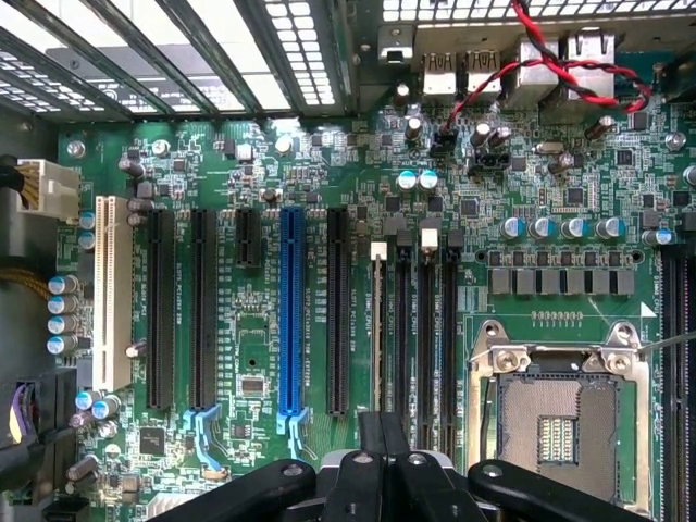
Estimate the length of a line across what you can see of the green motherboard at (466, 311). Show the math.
True size ≈ 23.7 cm
Edges: (131, 314), (661, 310)
Apparent size = √((661 - 131)² + (314 - 310)²) = 530 px
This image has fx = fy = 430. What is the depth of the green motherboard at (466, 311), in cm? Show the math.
Depth = focal length · true size / apparent size = 430 · 23.7 / 530 = 19.2 cm
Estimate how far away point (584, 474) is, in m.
0.182
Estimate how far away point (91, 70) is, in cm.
15.6
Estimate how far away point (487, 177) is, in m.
0.189
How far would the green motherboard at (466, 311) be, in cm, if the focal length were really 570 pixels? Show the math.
Depth = focal length · true size / apparent size = 570 · 23.7 / 530 = 25.5 cm
